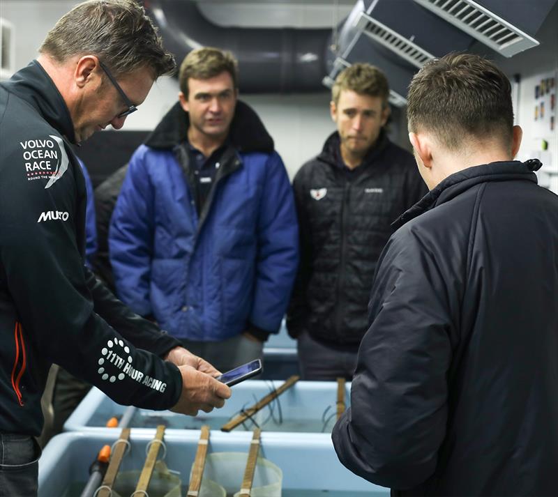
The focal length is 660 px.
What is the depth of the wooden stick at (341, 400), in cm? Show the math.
Edges: (341, 378), (341, 416)
Real size ≈ 13.0 cm
Size in pixels = 416 - 378 = 38 px
Distance from the camera = focal length * real size / size in pixels = 660 * 13.0 / 38 = 225.8 cm
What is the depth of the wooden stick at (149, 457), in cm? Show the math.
Edges: (164, 425), (139, 496)
Real size ≈ 20.5 cm
Size in pixels = sqrt((164 - 139)^2 + (496 - 425)^2) = 75 px
Distance from the camera = focal length * real size / size in pixels = 660 * 20.5 / 75 = 180.4 cm
